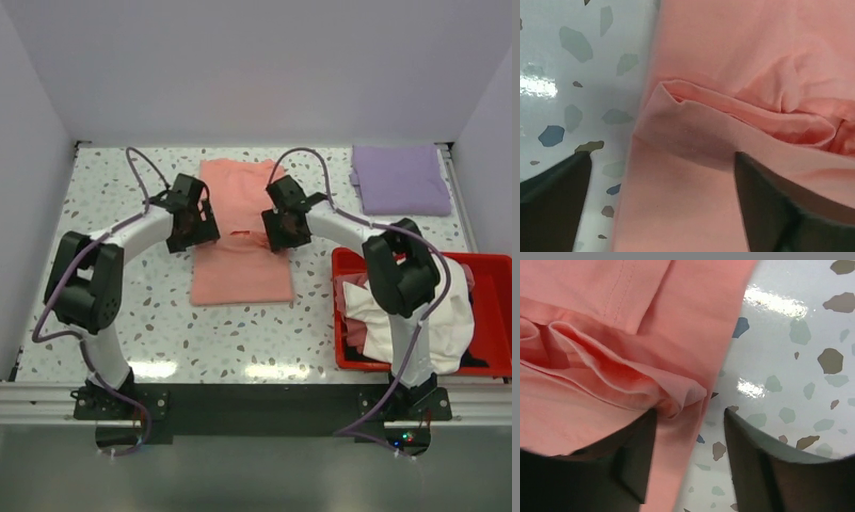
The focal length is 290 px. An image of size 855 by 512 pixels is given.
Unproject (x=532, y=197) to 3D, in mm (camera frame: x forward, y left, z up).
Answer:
(86, 47, -22)

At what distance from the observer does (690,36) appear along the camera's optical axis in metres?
0.148

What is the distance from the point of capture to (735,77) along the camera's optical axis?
0.156 m

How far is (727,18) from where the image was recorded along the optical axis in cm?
14.8

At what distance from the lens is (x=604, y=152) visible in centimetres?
17.5

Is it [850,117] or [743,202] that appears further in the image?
[850,117]

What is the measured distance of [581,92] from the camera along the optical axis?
0.514ft

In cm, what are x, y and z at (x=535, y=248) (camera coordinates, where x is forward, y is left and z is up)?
(8.9, 4.7, -3.8)

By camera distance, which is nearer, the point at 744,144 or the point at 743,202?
the point at 743,202

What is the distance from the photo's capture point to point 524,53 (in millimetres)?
142

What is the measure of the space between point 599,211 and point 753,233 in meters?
0.115

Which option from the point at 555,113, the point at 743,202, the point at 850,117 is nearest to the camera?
the point at 743,202

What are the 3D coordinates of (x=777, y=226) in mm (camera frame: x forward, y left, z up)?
(89, -27, -30)

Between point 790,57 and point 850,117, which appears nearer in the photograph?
point 790,57

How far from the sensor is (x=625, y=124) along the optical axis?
17.1 cm

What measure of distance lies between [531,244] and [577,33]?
102 millimetres

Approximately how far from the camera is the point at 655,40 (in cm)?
15.4

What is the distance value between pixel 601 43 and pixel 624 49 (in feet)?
0.040

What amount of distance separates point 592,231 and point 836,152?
0.169 m

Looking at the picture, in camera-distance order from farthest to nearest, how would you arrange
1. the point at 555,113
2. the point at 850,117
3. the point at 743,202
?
the point at 850,117
the point at 555,113
the point at 743,202

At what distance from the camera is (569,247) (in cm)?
11.9

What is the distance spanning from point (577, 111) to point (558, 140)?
22 mm

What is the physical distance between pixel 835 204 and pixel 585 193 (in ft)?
0.350
